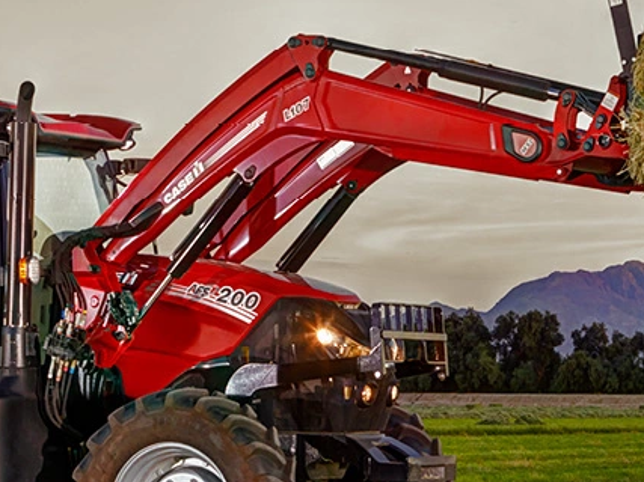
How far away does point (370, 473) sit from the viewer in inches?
386

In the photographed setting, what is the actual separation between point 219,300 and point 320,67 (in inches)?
60.4

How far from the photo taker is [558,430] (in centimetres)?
5214

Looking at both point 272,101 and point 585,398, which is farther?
point 585,398

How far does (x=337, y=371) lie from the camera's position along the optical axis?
33.3 ft

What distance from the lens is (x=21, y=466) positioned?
983 cm

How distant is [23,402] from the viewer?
9848 mm

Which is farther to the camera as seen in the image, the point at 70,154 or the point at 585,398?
the point at 585,398

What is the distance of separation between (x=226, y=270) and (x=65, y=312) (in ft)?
3.32

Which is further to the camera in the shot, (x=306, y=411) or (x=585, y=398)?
(x=585, y=398)

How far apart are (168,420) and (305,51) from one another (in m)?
2.45

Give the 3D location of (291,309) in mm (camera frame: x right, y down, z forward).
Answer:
(-179, 407, 10080)

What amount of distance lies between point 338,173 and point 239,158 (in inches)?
31.4

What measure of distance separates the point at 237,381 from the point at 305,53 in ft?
6.64

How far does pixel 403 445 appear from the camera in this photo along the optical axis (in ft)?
34.7

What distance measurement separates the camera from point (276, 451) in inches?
359

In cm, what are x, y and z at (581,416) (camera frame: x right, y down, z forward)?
(940, 638, 6195)

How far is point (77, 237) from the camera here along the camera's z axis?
10.2 metres

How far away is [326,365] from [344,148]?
157cm

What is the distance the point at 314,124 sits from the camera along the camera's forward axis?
1024 centimetres

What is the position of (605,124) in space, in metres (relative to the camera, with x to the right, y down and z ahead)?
(1.54, -0.64, 9.34)
